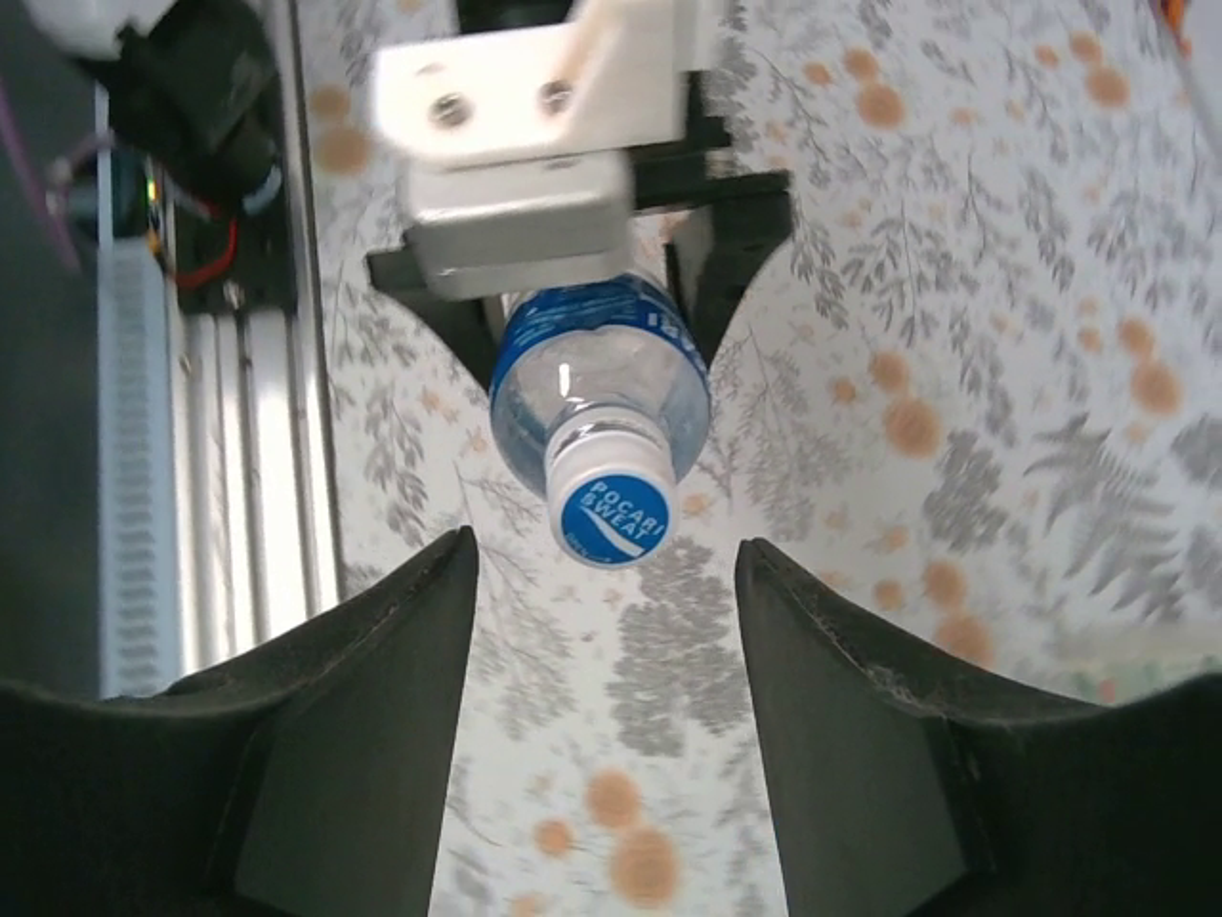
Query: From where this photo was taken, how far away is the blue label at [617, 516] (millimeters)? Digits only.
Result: 168
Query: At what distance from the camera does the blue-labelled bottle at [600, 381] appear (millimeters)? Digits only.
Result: 192
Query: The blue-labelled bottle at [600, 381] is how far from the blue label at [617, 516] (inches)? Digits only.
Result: 1.6
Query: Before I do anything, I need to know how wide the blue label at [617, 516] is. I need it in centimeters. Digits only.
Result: 2.4
